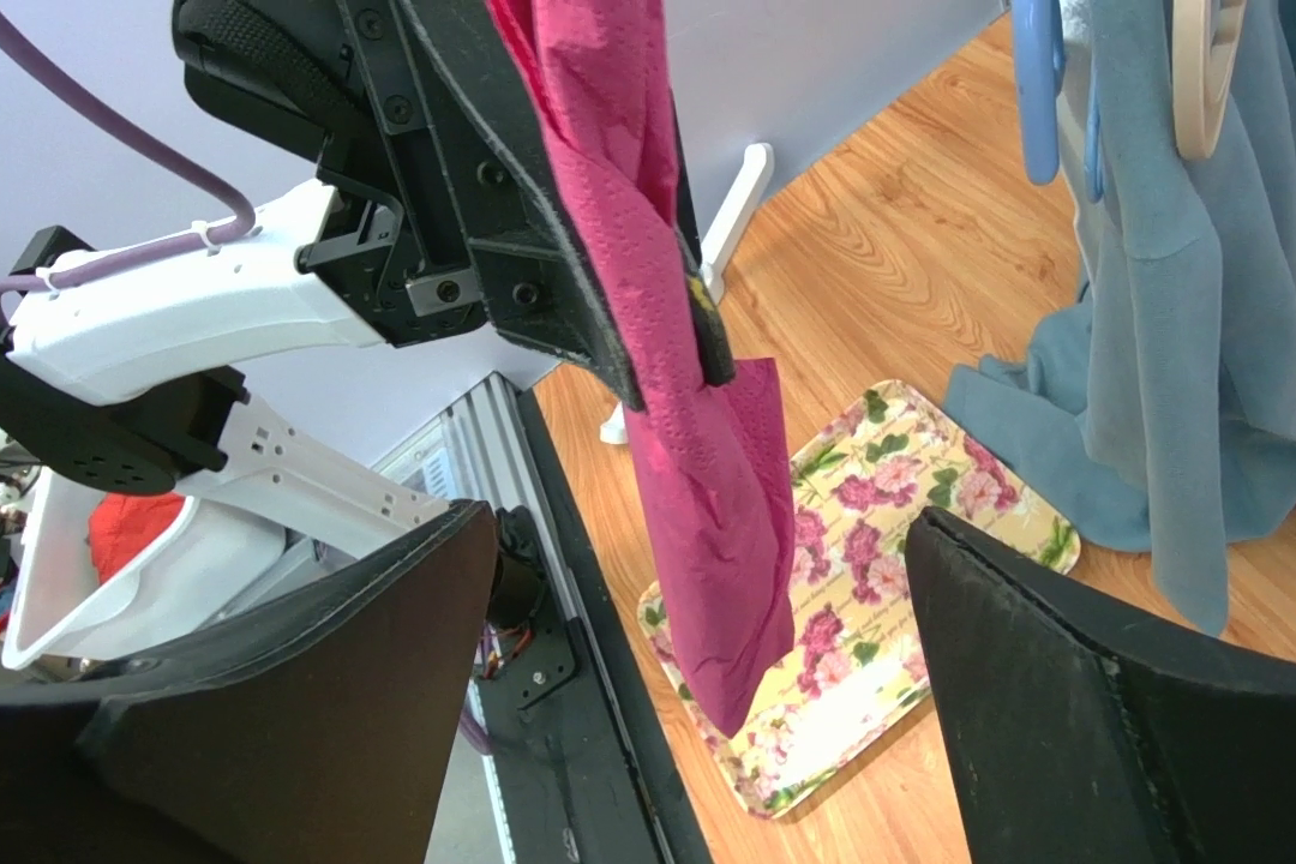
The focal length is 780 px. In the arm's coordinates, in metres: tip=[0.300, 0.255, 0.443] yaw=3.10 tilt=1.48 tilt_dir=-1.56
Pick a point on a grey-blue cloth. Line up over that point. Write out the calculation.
Grey-blue cloth: pixel (1159, 421)
Going straight down, the gripper lands at: (1019, 802)
Error right in the image ≈ 0.106 m
Error up in the image ≈ 0.093 m
Image right, in the arm's axes = (cos(yaw), sin(yaw)) = (cos(3.10), sin(3.10)) = (-0.999, 0.042)
Image up, in the arm's axes = (-sin(yaw), cos(yaw)) = (-0.042, -0.999)
Move = error right × image right + error up × image up = 0.106 × (-0.999, 0.042) + 0.093 × (-0.042, -0.999) = (-0.110, -0.088) m
Target = tip + move = (0.300, 0.255) + (-0.110, -0.088) = (0.190, 0.167) m
Distance to move = √((-0.110)² + (-0.088)²) = 0.141 m
Already lined up (within 0.02 m)? 0.141 ≥ 0.02, so no
